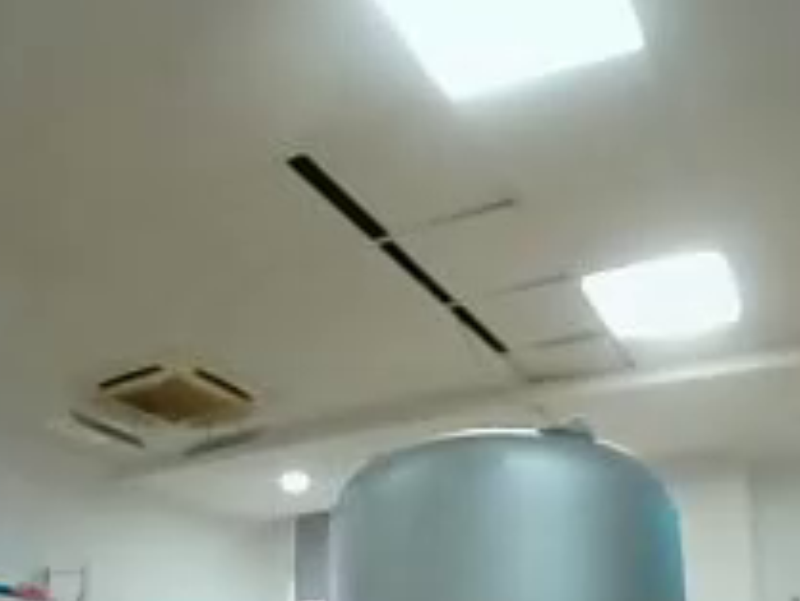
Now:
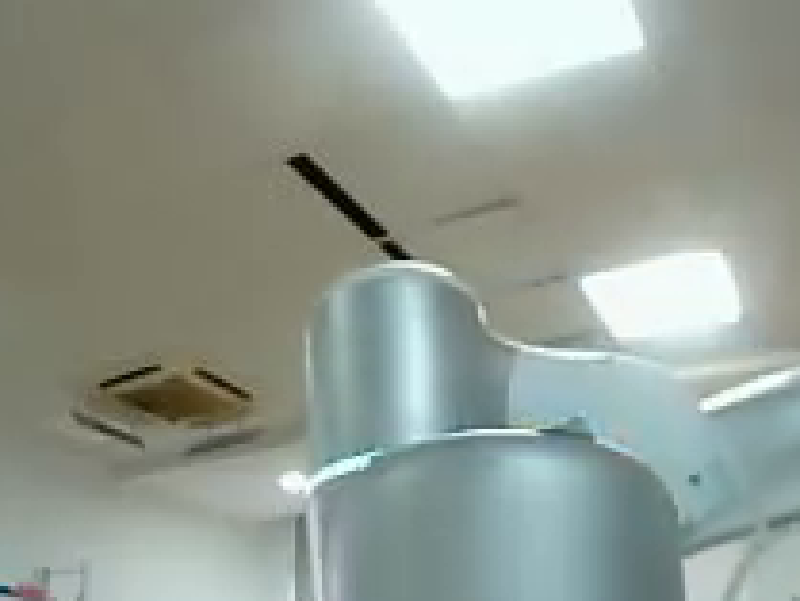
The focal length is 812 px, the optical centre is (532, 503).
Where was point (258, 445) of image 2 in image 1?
[258, 446]
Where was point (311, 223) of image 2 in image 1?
[311, 223]
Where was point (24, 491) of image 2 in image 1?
[24, 492]
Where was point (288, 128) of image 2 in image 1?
[288, 128]
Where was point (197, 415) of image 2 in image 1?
[197, 415]
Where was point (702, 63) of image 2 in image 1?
[701, 63]
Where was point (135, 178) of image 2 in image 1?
[135, 178]
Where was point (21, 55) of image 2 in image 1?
[20, 56]
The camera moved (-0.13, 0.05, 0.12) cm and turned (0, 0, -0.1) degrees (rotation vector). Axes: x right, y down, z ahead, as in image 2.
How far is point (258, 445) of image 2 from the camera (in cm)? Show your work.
In image 1: (258, 446)
Lens distortion: too large to triangulate
Depth by eye ≈ 486.6 cm
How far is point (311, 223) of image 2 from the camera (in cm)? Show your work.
In image 1: (311, 223)
Lens distortion: too large to triangulate
Depth by eye ≈ 280.6 cm
